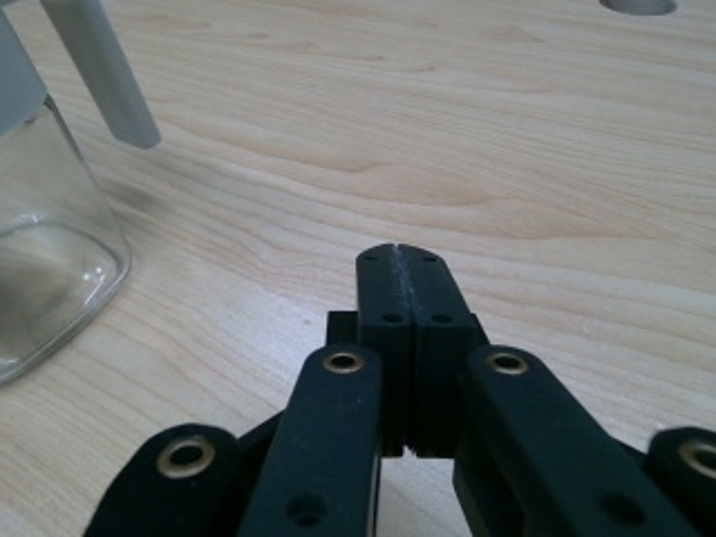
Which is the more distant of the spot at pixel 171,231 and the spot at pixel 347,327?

The spot at pixel 171,231

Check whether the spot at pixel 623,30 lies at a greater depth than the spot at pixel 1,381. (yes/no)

Yes

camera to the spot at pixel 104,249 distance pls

~19.1 centimetres

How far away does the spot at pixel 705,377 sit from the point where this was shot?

~14.5 centimetres

